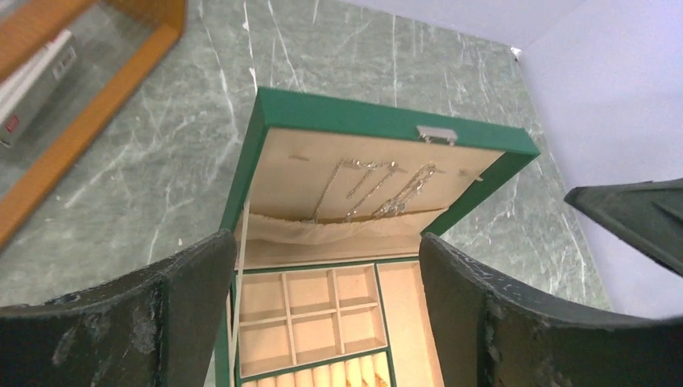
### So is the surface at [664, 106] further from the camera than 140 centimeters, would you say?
Nope.

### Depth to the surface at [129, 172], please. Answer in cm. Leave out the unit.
34.6

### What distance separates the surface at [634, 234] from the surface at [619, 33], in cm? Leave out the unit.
65.6

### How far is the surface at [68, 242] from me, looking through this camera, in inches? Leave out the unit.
12.0

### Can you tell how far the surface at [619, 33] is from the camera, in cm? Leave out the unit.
64.6

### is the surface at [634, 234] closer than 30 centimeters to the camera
Yep.

